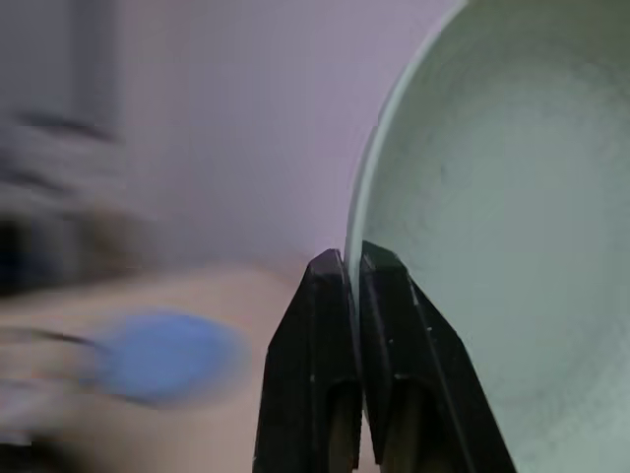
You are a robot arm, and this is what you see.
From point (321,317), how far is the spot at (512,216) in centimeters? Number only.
8.8
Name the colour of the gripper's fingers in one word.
Black
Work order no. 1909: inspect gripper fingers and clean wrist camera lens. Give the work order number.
1909
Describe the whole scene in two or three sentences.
A black gripper pinches the rim of a pale, greenish-white dish that fills the right side of the view. Behind it, out of focus, a round blue object sits on a light tan surface with other blurry items on the left. A plain pale purple-grey wall is in the background.
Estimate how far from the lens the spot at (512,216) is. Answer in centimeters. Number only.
12.4
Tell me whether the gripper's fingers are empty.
No, they're holding something.
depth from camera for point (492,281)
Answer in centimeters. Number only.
12.1
